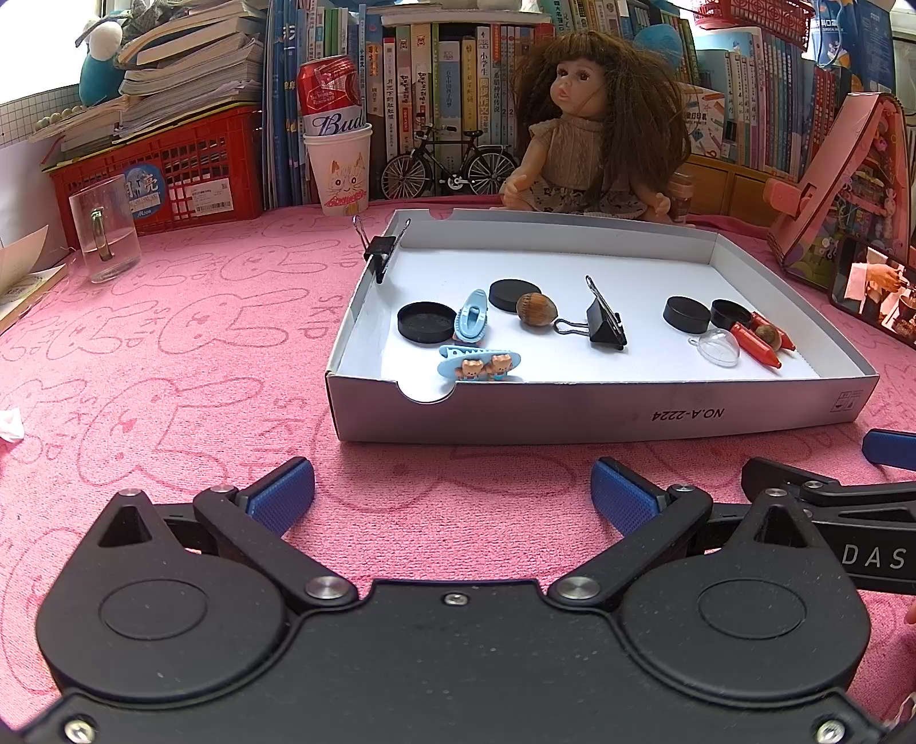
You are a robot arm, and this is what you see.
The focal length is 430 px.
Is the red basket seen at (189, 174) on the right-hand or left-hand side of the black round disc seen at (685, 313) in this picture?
left
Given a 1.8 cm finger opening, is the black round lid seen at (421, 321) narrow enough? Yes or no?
no
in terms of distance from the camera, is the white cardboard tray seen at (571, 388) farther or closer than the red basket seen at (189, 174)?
closer
